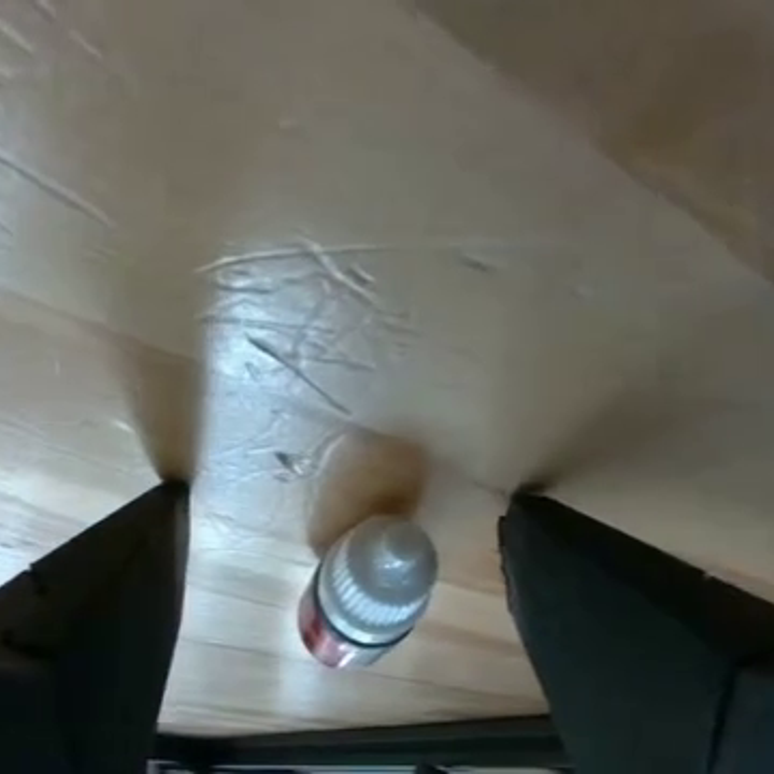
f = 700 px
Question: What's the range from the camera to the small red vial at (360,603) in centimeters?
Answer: 11 centimetres

